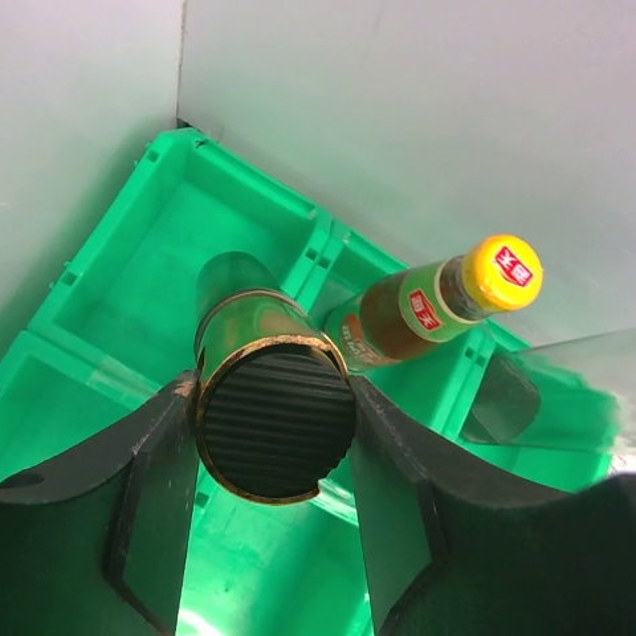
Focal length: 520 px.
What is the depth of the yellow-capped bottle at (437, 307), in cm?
25.7
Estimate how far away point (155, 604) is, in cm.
9.4
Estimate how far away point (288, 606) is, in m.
0.349
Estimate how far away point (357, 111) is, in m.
0.302
